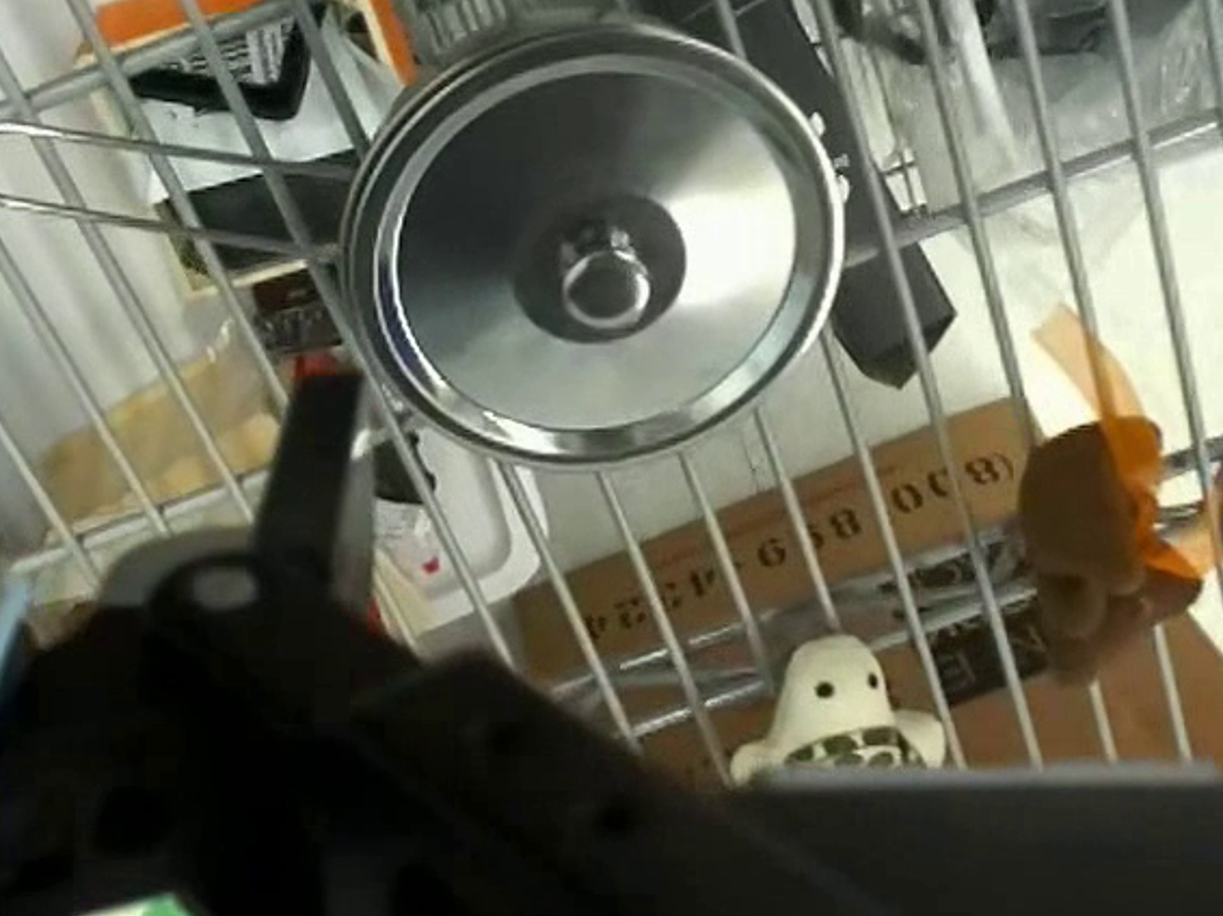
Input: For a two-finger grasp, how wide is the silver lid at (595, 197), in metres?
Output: Side to side, the width of the silver lid at (595, 197) is about 0.096 m.
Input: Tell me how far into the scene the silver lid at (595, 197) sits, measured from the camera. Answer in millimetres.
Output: From where the picture was taken, the silver lid at (595, 197) is about 307 mm away.
